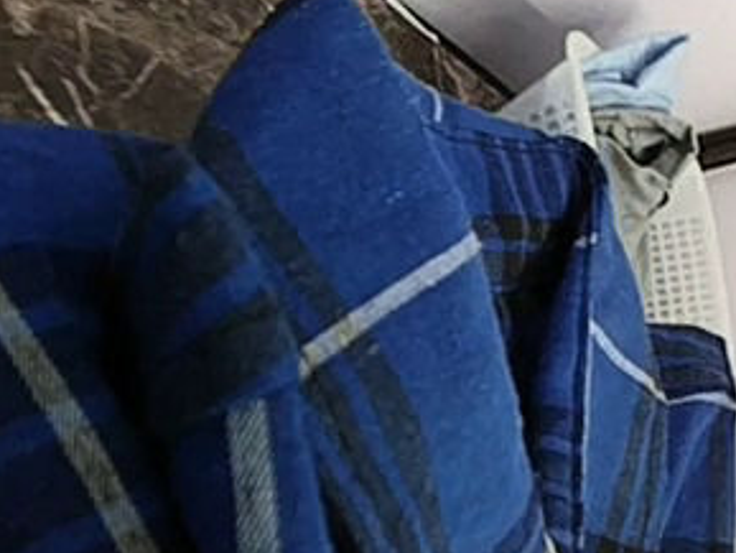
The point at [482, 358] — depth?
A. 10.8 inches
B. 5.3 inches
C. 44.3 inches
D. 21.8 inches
B. 5.3 inches
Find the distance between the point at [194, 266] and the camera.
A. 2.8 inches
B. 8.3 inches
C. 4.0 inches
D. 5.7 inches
C. 4.0 inches
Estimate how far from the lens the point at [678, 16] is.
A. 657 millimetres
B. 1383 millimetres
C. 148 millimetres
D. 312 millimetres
A. 657 millimetres
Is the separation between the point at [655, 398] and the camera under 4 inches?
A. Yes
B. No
B. No
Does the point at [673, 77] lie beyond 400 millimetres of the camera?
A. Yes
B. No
A. Yes
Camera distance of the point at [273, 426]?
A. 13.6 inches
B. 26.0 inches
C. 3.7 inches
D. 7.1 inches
C. 3.7 inches
